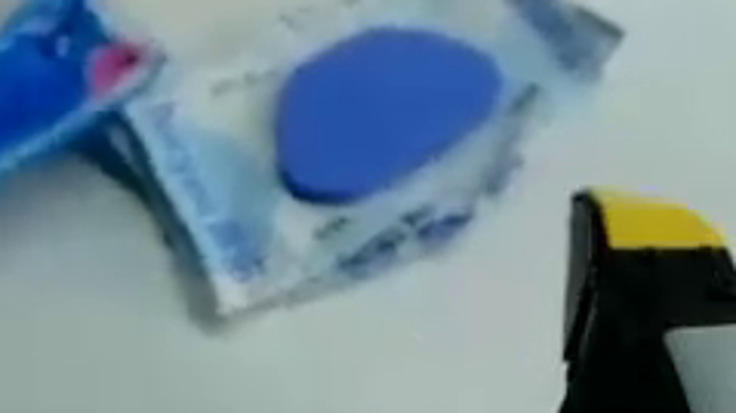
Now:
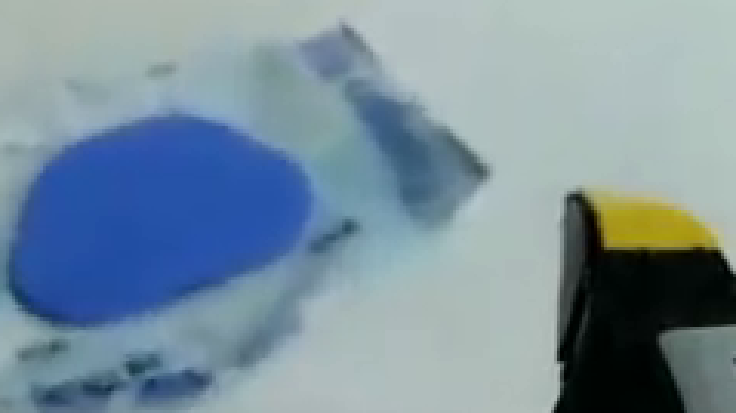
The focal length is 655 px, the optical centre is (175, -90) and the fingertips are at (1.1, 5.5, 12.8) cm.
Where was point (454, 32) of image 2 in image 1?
out of view
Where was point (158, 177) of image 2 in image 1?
[379, 76]
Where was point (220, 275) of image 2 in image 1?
[452, 138]
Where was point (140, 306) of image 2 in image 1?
[398, 174]
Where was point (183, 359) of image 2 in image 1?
[444, 205]
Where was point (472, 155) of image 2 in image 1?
[607, 23]
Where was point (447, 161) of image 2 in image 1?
[589, 32]
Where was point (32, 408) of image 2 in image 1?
[340, 274]
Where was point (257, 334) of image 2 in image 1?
[492, 175]
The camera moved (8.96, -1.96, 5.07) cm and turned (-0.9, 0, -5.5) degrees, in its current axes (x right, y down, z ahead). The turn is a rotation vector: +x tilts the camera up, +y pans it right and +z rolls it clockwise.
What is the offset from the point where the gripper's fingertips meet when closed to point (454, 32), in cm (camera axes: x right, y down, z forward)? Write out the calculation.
Same point in image 1: out of view, so can't triangulate
Estimated depth ≈ 28.9 cm
Right of the camera ≈ 13.3 cm
Down from the camera ≈ 5.8 cm
Offset = (right, down, depth) − fingertips = (13.3, 5.8, 28.9) − (1.1, 5.5, 12.8) = (12.2, 0.3, 16.1) cm
Is that point where the fingertips would close? no
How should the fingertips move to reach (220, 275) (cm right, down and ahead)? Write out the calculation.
Same point in image 1: (452, 138)
Lens distortion: too large to triangulate
Estimated depth ≈ 19.0 cm
Right of the camera ≈ 1.5 cm
Down from the camera ≈ 12.0 cm
Offset = (right, down, depth) − fingertips = (1.5, 12.0, 19.0) − (1.1, 5.5, 12.8) = (0.4, 6.5, 6.2) cm
Is that point where the fingertips would close? no
